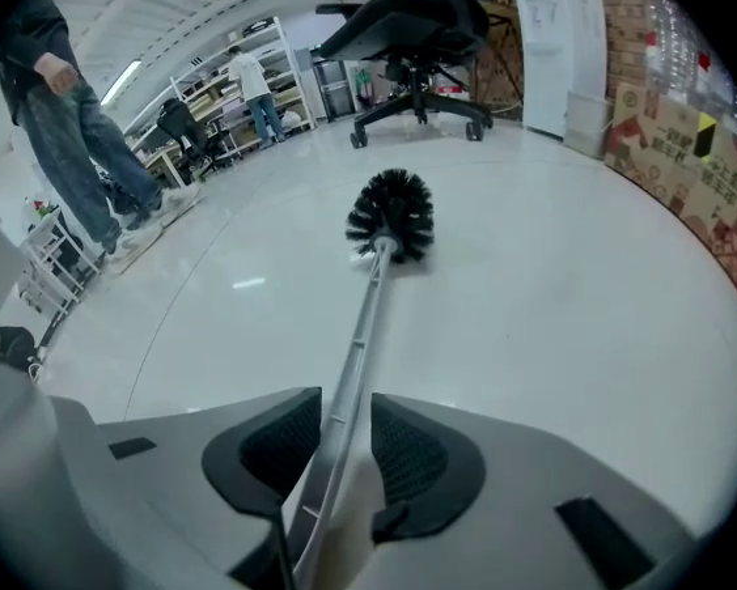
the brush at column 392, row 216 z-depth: 17 cm
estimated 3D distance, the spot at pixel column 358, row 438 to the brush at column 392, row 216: 18 cm
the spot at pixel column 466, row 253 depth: 19 cm
